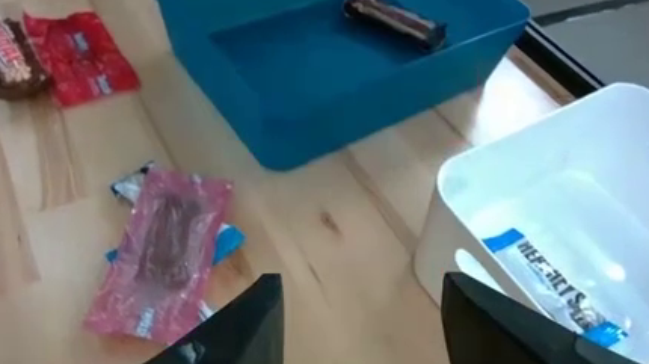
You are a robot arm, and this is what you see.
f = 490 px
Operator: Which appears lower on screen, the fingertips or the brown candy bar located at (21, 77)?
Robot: The fingertips
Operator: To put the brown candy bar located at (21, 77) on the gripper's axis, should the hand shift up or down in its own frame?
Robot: Up
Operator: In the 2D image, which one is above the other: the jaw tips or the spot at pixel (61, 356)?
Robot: The jaw tips
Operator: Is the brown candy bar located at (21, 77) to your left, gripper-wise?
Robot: Yes
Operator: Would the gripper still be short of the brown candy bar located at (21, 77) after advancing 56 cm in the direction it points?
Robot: No
